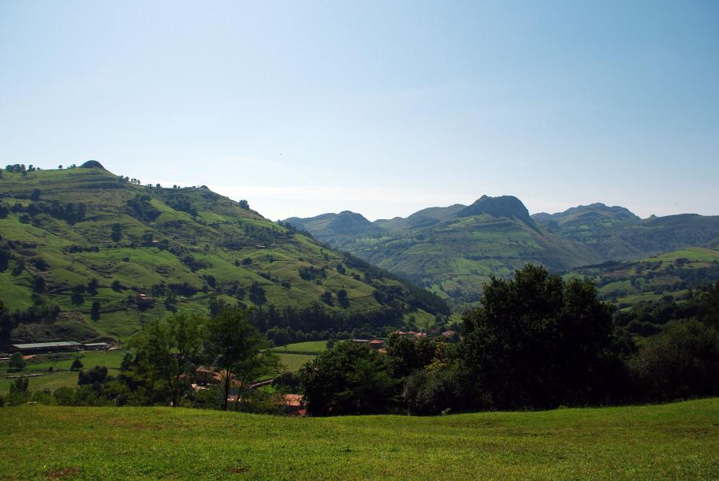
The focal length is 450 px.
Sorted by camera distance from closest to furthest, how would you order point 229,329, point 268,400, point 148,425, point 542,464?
point 542,464 < point 148,425 < point 229,329 < point 268,400

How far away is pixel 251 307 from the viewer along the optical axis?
49.7m

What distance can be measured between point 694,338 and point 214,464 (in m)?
44.8

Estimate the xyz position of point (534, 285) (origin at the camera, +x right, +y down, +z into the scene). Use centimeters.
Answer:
(2051, 542, 5416)

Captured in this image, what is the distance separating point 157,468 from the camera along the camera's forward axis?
821 inches

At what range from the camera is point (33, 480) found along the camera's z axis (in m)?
18.6

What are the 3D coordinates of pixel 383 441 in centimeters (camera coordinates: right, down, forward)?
(143, 1231, 2791)

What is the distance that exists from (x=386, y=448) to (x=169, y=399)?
46393 mm

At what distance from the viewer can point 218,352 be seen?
49.0 m

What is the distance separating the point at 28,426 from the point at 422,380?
37434 millimetres

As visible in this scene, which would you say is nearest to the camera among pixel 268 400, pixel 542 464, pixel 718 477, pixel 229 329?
pixel 718 477

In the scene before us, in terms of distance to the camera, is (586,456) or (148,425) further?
(148,425)

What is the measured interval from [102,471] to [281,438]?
10.4m

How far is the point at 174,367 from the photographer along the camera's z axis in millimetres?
49809

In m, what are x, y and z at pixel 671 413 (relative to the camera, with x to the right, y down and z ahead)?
(21.36, 11.92, 32.03)

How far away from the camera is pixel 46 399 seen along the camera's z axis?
5948cm

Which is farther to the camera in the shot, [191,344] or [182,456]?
[191,344]

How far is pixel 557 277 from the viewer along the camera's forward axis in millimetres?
56162

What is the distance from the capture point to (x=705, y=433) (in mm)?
26578

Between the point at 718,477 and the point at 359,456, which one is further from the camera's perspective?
the point at 359,456

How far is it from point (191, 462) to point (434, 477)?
1143cm

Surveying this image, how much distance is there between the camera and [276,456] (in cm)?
2343

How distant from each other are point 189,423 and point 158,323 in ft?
70.0
